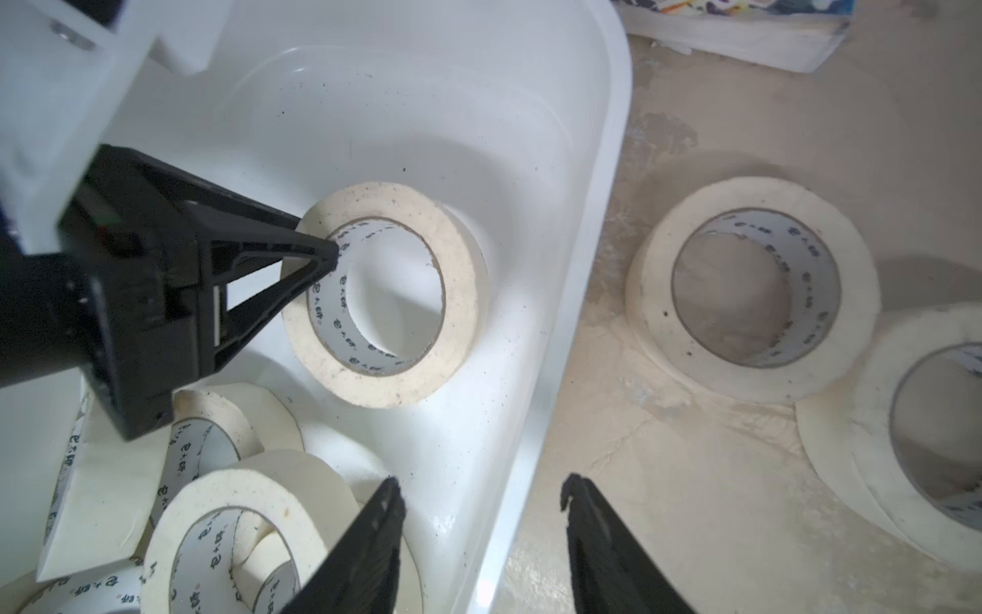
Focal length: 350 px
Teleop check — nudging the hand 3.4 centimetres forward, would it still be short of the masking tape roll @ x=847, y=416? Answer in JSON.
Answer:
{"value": true}
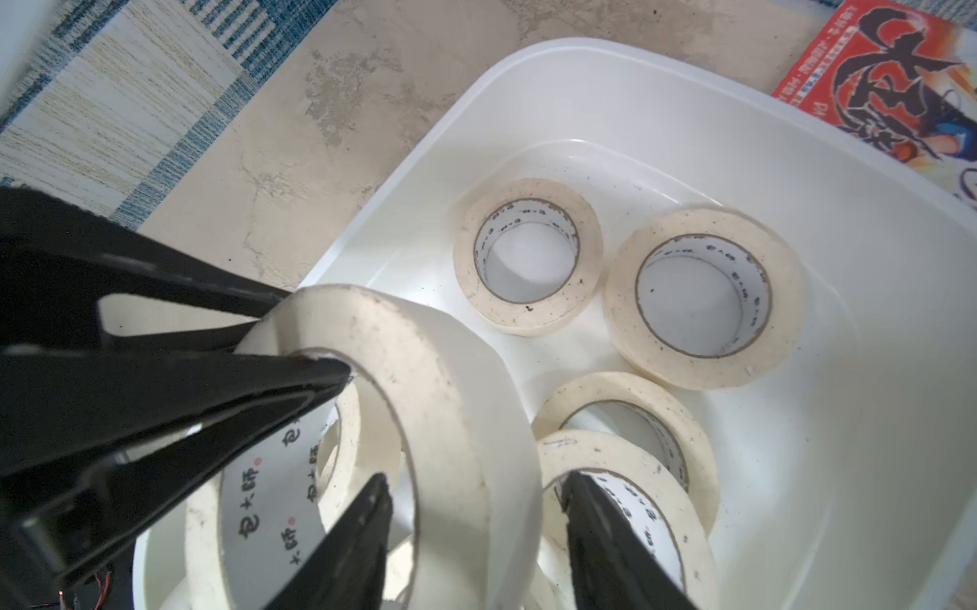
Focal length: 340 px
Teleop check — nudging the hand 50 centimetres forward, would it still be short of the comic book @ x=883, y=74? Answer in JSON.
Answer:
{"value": false}
